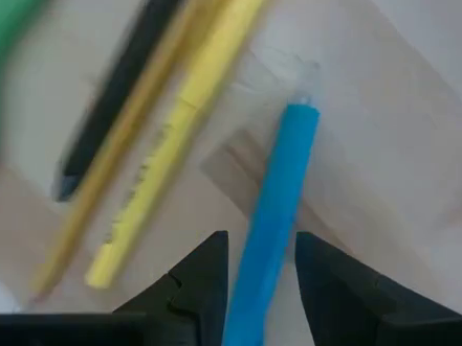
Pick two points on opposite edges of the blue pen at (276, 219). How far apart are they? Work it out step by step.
True size ~ 1.4 cm
Endpoints: (253, 214), (292, 223)
Apparent size = sqrt((292 - 253)**2 + (223 - 214)**2) = 40 px
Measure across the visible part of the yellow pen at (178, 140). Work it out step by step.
True size ~ 1.0 cm
Endpoints: (162, 132), (188, 145)
Apparent size = sqrt((188 - 162)**2 + (145 - 132)**2) = 29 px
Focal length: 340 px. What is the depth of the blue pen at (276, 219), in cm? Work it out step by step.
Distance = focal length * true size / apparent size = 340 * 1.4 / 40 = 11.9 cm
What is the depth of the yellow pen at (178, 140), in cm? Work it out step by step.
Distance = focal length * true size / apparent size = 340 * 1.0 / 29 = 11.7 cm
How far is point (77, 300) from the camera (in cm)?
13.7
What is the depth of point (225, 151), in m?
0.13
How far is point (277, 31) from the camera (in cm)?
12.6
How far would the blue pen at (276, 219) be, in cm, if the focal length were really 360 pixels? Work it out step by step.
Distance = focal length * true size / apparent size = 360 * 1.4 / 40 = 12.6 cm
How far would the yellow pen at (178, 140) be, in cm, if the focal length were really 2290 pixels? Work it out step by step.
Distance = focal length * true size / apparent size = 2290 * 1.0 / 29 = 79.0 cm
